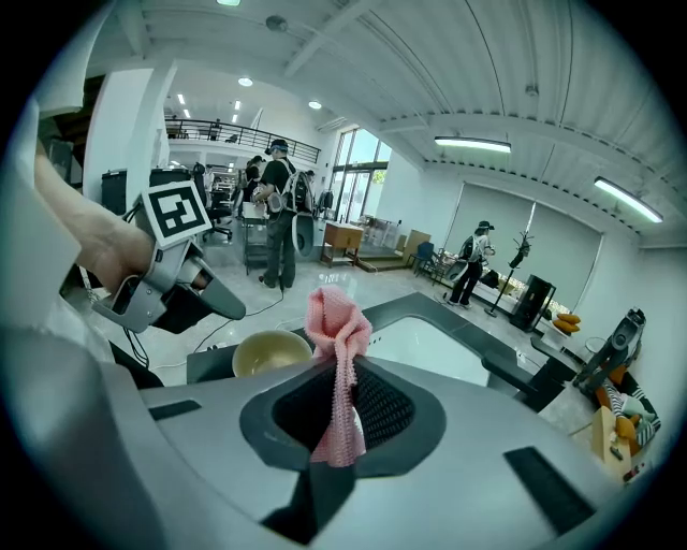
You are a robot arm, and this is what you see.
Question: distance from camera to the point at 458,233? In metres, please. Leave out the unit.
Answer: 3.45

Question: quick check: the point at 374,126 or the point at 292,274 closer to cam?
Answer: point at 292,274

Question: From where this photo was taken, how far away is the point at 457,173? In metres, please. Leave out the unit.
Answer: 3.17

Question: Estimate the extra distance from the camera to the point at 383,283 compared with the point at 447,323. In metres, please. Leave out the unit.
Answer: 2.25

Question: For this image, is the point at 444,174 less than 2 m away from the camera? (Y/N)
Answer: N.

